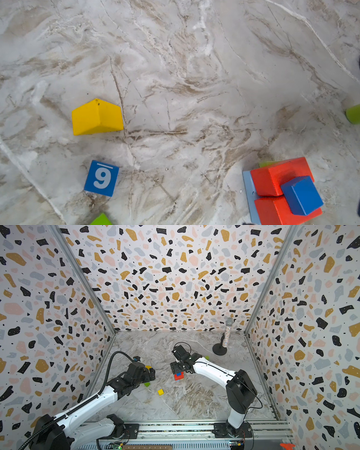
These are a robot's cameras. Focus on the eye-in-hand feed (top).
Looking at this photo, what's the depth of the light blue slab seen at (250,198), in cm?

25.3 centimeters

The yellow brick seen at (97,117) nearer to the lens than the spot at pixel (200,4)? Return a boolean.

True

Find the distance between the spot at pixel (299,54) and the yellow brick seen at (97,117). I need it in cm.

38.3 centimeters

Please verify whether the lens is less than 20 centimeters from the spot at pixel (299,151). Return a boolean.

False

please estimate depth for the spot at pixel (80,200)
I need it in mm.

179 millimeters

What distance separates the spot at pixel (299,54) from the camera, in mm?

401 millimeters

